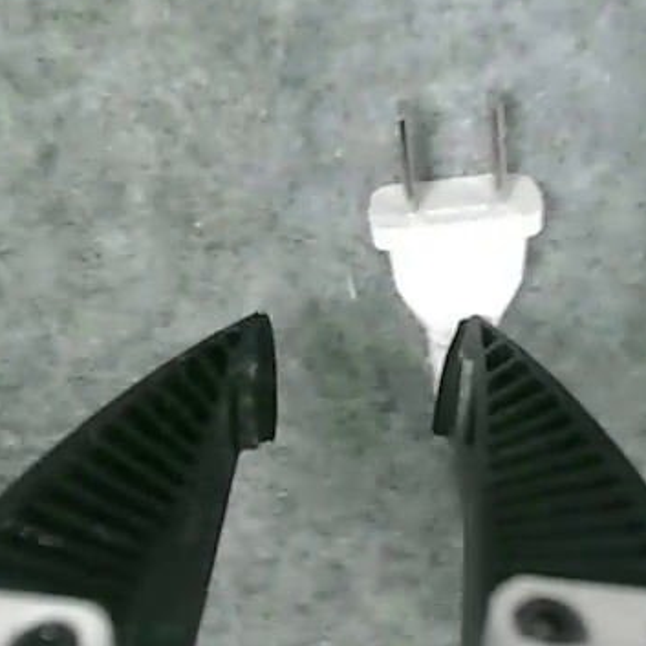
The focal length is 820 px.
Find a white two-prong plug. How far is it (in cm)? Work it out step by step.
Location: (452, 233)
Opposite edges: (390, 259), (542, 200)
Size in pixels = sqrt((542 - 390)^2 + (259 - 200)^2) = 163 px
True size: about 2.5 cm
Distance = focal length * true size / size in pixels = 820 * 2.5 / 163 = 12.6 cm
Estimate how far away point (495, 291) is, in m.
0.131
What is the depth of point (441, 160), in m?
0.124
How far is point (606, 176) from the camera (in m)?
0.124
